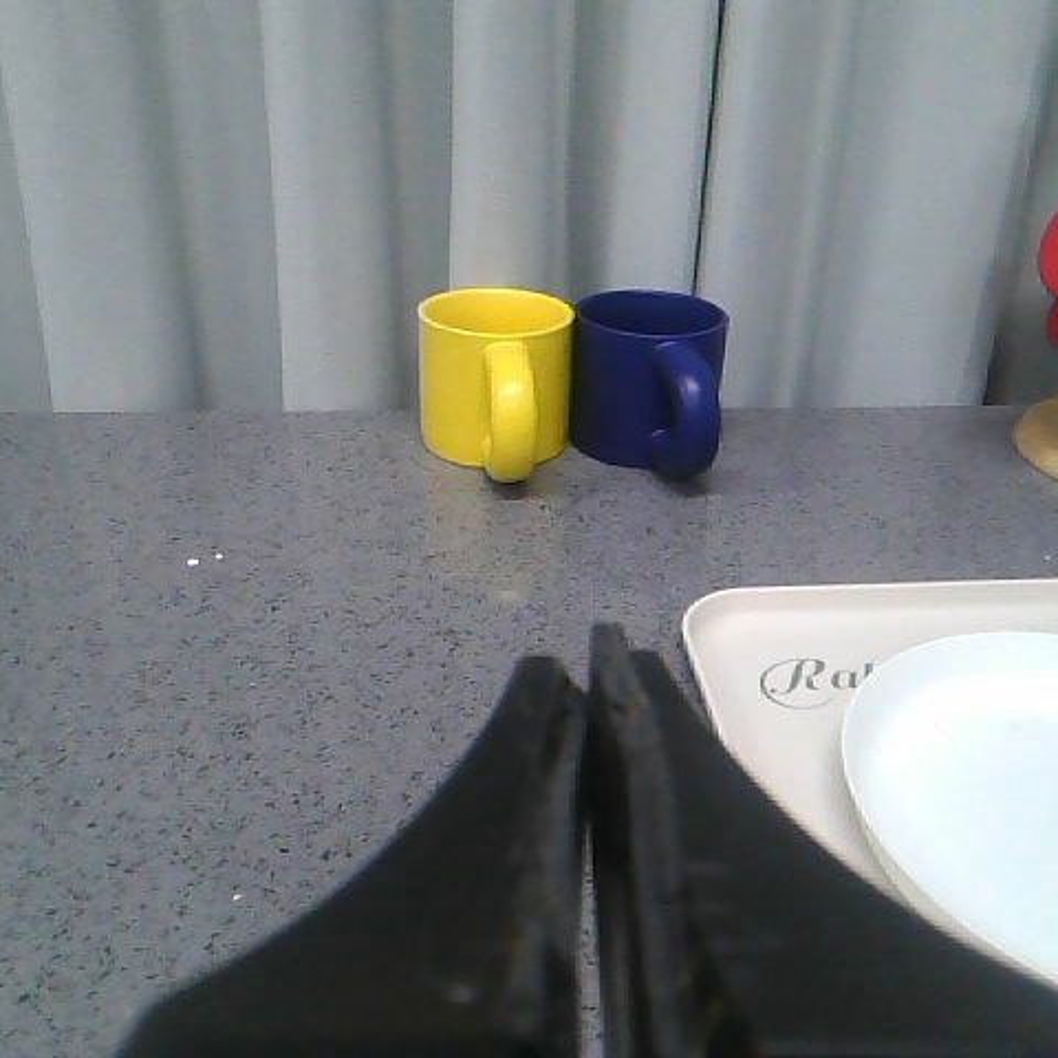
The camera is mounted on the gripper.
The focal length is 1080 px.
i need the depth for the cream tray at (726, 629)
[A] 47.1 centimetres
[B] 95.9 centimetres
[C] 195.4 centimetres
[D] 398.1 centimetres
A
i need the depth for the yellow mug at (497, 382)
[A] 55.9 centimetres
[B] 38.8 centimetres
A
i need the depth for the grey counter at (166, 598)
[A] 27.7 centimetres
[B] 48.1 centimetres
B
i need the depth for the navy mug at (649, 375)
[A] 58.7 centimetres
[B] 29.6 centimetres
A
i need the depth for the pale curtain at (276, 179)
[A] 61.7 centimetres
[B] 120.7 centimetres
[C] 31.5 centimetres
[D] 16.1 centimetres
A
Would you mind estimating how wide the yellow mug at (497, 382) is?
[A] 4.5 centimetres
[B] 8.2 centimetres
B
